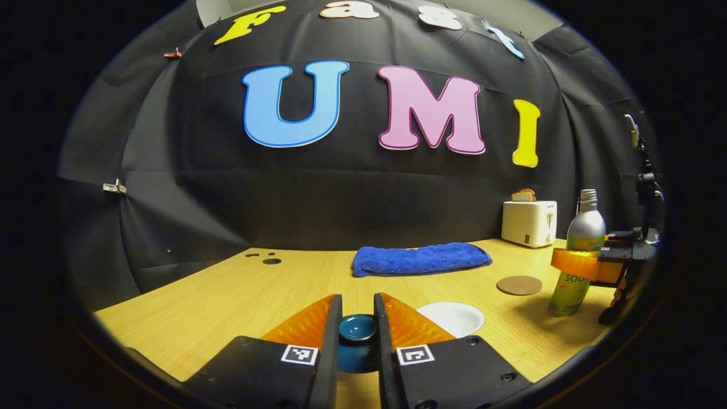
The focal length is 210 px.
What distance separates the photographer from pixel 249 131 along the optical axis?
0.49m

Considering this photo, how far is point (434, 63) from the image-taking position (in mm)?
512

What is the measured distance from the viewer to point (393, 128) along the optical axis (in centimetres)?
54.2

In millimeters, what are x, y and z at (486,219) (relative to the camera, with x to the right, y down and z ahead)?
(434, 61, 626)

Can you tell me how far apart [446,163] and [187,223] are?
0.87 metres

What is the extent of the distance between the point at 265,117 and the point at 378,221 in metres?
0.48

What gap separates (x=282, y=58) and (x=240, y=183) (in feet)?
1.57

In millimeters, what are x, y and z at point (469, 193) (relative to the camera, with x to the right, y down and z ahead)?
(347, -42, 601)

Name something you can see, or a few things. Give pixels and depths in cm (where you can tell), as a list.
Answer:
- round brown coaster (519, 285): 26.4 cm
- blue teacup lid (357, 329)
- bottle (586, 226)
- white toaster (529, 222): 48.2 cm
- folded blue towel (422, 259): 45.8 cm
- wooden table (226, 300): 24.9 cm

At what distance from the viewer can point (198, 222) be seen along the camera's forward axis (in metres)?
0.51

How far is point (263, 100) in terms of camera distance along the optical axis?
1.546ft

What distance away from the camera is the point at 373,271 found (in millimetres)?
429

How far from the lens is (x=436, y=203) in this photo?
1.964 feet

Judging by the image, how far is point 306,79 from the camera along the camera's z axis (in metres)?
0.48

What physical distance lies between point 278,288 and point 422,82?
0.74m

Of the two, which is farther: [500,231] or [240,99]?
[500,231]

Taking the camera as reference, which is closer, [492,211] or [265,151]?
[265,151]

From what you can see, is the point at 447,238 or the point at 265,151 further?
the point at 447,238
